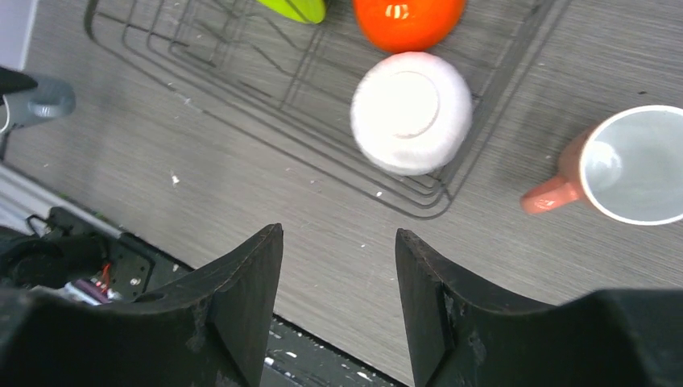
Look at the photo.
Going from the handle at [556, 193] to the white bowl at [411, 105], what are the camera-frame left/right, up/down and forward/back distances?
Left: 0.110 m, up: 0.072 m, forward: 0.016 m

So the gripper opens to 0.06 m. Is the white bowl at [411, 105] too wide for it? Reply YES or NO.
YES

